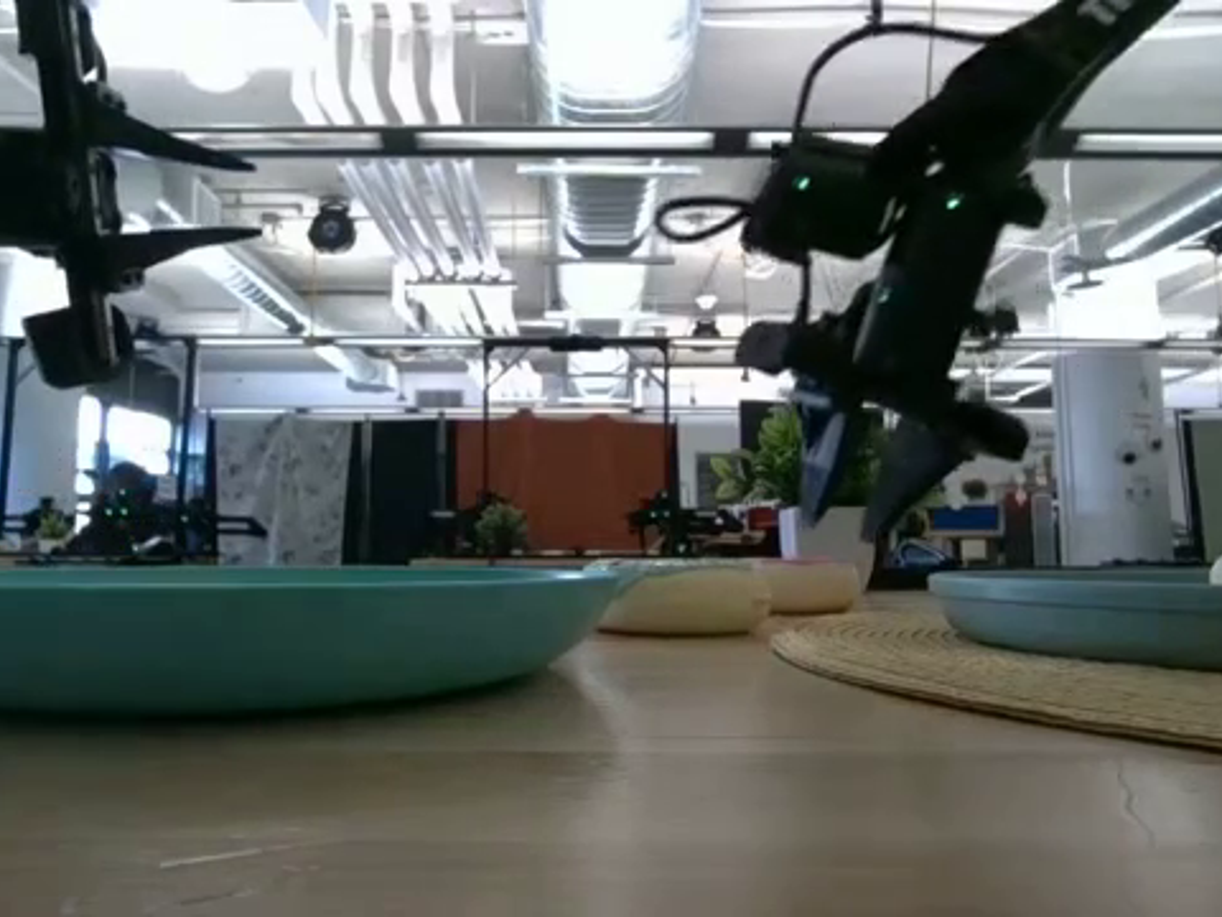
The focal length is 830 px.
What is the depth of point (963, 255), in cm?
45.7
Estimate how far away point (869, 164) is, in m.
0.50
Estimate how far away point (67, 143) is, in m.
0.41
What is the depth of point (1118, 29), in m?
0.45
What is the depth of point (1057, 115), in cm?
47.7
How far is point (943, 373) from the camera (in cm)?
46.8
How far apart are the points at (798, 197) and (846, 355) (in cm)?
11.2
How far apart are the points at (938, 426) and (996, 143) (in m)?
0.16
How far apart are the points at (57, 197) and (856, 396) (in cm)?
42.7
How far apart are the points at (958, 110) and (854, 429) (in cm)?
17.9
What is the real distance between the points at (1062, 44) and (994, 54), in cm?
3.6
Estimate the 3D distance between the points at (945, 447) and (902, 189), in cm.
15.2
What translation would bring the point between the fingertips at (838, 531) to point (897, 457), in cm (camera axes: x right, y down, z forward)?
3.9, -4.4, 1.0
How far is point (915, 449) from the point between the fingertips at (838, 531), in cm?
6.7
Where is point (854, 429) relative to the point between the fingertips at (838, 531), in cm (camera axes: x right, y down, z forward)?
-0.5, -5.9, -4.4
